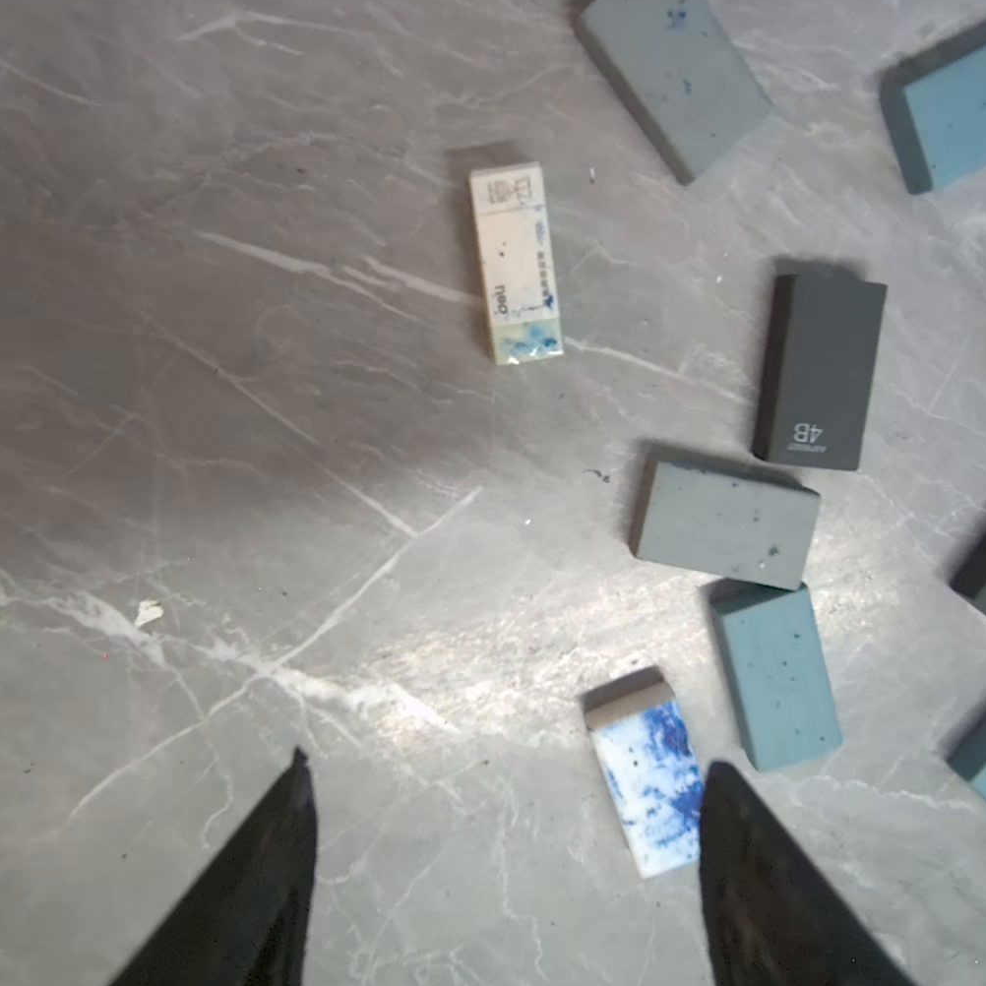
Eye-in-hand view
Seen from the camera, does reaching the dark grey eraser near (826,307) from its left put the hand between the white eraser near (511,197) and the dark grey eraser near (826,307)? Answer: yes
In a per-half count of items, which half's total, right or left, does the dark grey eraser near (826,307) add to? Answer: right
